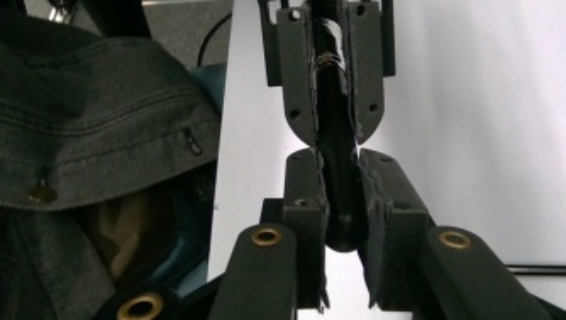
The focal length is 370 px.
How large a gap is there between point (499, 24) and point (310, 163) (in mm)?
240

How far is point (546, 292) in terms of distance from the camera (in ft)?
0.609

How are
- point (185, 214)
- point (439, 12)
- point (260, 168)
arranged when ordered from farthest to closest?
1. point (185, 214)
2. point (439, 12)
3. point (260, 168)

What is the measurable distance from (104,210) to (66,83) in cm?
10.6

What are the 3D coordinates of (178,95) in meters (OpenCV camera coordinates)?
(-0.086, -0.054, 0.310)

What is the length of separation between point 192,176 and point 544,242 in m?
0.267

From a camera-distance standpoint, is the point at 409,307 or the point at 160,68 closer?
the point at 409,307

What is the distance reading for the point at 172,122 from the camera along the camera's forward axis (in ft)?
0.979

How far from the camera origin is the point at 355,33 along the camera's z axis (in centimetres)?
8.6

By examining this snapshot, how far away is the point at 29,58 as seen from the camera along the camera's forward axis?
0.294 meters

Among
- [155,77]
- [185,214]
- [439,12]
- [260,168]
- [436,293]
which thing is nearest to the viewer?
[436,293]

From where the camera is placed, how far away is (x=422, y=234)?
0.237ft

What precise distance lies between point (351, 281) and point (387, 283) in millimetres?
132

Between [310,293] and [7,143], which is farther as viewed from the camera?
[7,143]

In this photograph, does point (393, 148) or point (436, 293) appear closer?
point (436, 293)

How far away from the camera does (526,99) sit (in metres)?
0.228

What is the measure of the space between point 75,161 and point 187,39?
855 millimetres

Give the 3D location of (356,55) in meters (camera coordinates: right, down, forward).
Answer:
(0.018, -0.025, 0.088)

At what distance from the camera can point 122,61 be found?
1.017 ft

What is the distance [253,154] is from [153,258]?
0.465 ft

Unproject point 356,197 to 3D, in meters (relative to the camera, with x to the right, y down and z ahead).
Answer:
(0.018, 0.009, 0.089)

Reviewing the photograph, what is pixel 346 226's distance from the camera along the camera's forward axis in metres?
0.085

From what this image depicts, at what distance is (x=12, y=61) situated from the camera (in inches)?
10.39
